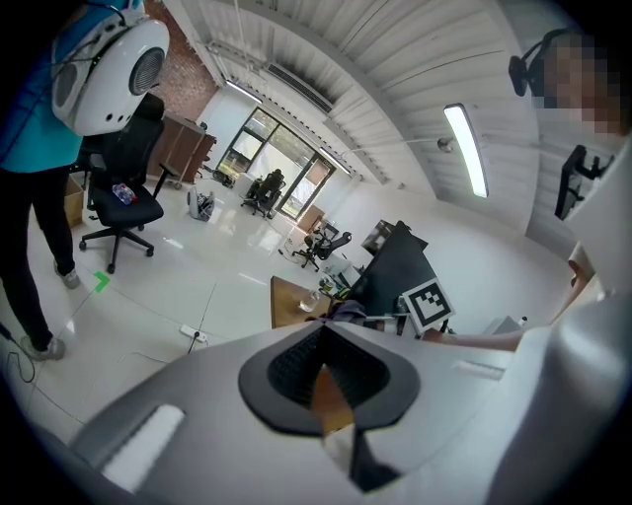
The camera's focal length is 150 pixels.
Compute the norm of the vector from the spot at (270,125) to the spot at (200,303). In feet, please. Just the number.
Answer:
17.8
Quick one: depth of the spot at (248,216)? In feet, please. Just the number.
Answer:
10.2
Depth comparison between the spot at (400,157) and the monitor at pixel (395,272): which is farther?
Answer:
spot at (400,157)
